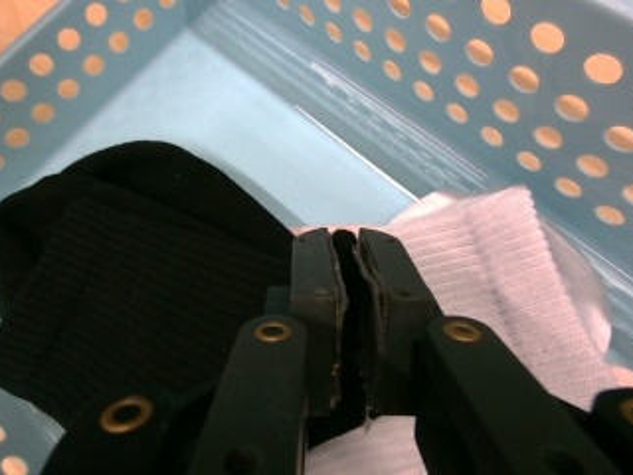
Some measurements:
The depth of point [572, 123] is 12.3 centimeters.
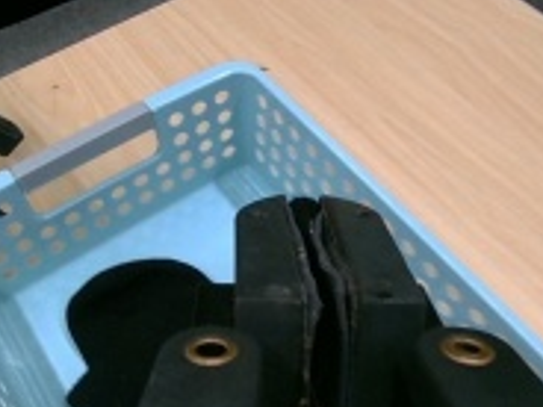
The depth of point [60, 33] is 102.9 centimeters.
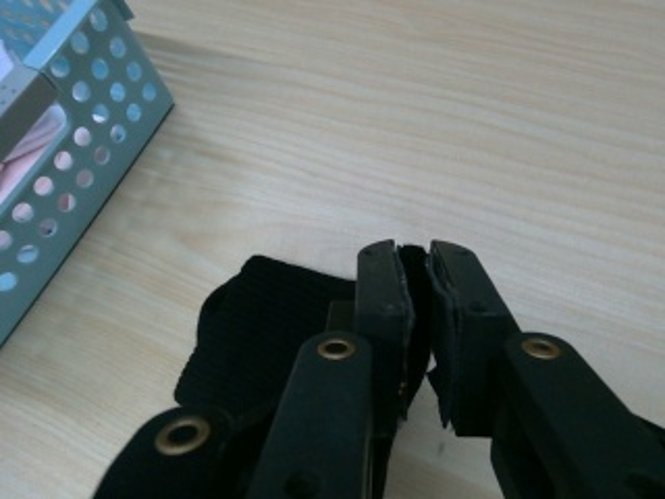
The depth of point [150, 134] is 27.3 centimeters.
